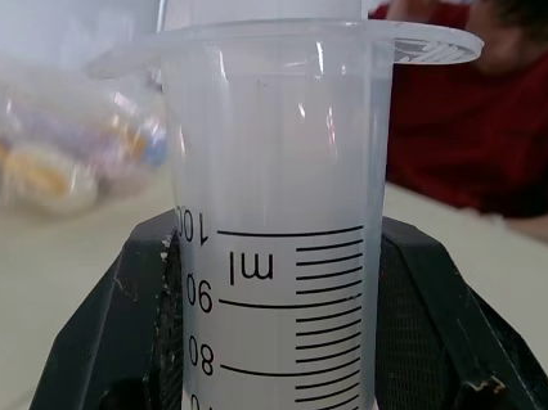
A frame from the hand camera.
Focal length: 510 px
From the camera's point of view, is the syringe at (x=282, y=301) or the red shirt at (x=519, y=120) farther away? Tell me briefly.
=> The red shirt sits farther back.
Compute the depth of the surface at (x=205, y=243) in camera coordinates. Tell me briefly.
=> Its depth is about 7.7 cm.
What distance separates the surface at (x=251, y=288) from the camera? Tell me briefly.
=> It's about 7.5 cm away.
